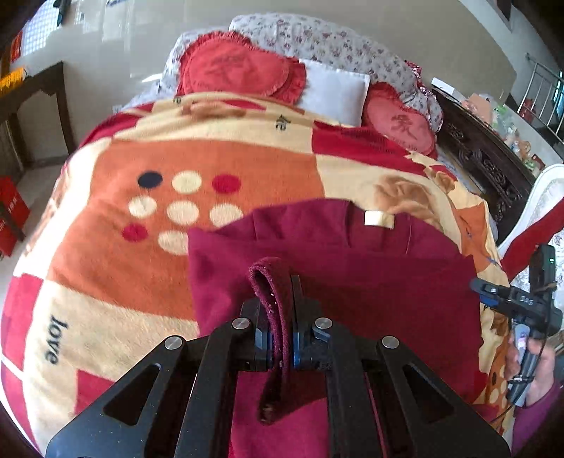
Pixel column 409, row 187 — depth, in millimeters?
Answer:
around 329mm
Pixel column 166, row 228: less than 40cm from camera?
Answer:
yep
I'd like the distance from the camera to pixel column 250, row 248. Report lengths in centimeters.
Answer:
around 19.8cm
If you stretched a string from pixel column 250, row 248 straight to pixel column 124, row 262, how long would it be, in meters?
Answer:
around 0.140m
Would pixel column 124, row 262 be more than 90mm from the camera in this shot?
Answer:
yep
